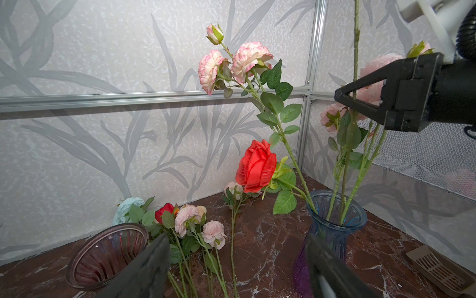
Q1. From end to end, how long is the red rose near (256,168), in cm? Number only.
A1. 8.0

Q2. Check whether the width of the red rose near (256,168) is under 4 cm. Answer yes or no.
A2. no

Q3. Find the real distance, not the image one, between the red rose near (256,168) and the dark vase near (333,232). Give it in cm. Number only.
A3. 18.0

